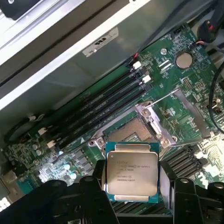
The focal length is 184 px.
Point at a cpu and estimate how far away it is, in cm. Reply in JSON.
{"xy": [131, 170], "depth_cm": 13.8}
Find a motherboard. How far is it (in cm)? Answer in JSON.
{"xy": [193, 79], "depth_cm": 24.0}
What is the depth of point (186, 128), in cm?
24.5
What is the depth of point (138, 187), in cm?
13.7
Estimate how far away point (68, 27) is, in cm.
9.1
